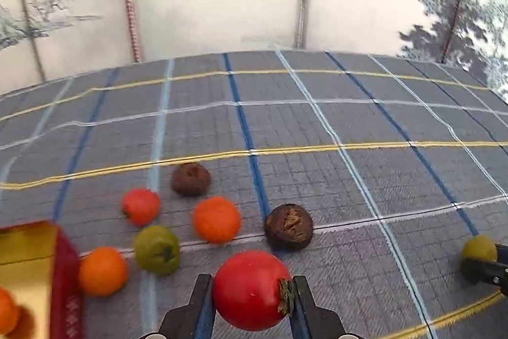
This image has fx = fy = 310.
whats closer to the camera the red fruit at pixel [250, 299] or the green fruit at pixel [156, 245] The red fruit is closest.
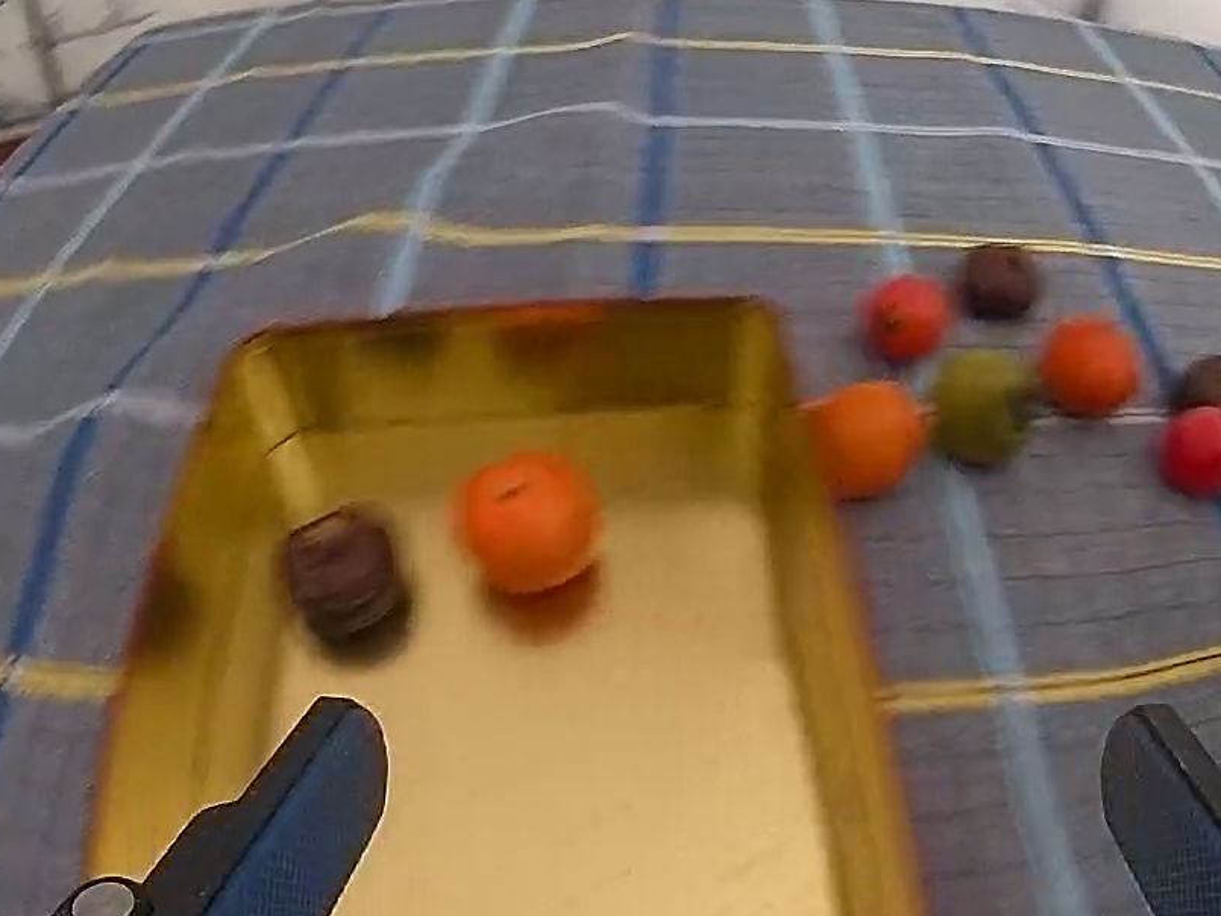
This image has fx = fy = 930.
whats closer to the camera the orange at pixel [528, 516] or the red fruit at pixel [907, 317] The orange is closest.
